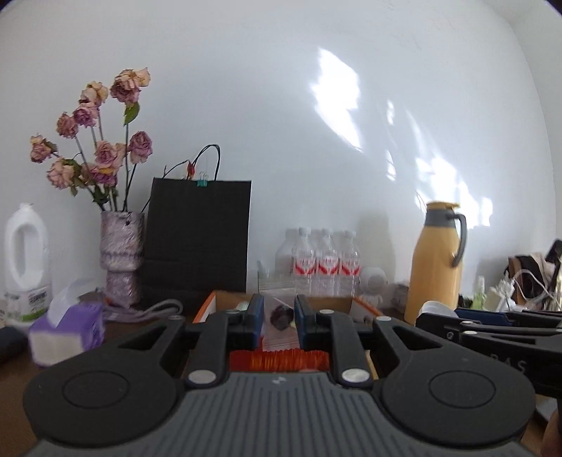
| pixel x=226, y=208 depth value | 0.59 metres |
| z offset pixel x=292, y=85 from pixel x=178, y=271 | 0.12 metres |
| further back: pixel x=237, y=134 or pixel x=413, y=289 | pixel x=237, y=134 |
